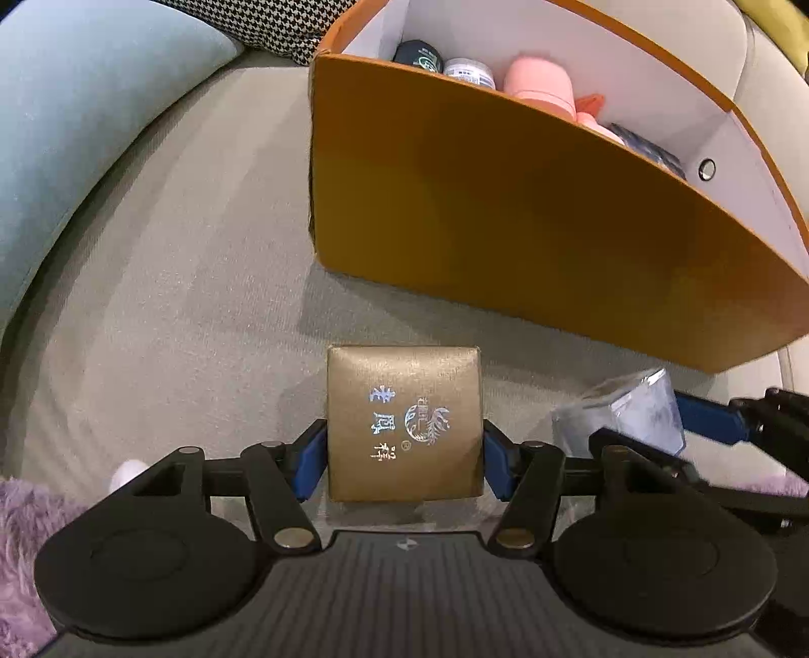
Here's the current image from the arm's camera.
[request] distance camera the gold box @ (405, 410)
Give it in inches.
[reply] about 4.7 in
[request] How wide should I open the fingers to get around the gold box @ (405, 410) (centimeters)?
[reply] about 5.1 cm
